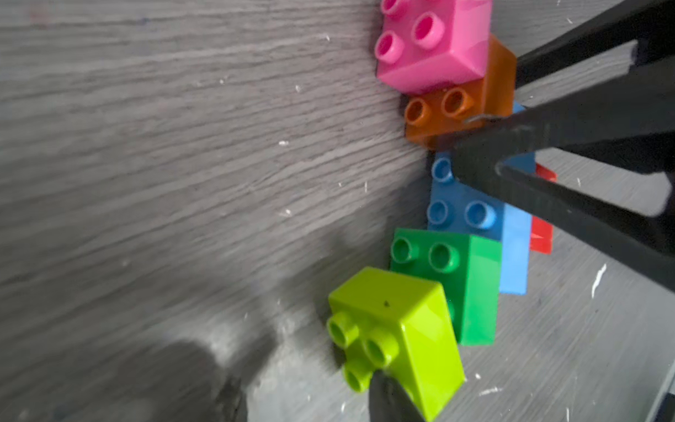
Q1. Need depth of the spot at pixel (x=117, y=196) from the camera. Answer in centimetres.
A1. 8.0

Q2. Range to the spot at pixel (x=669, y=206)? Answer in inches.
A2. 4.3

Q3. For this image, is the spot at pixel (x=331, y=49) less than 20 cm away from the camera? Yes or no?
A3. yes

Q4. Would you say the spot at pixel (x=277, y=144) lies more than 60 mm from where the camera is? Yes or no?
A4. yes

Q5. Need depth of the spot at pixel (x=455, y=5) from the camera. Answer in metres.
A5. 0.113

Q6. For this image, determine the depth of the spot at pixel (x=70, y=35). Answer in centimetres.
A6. 7.2

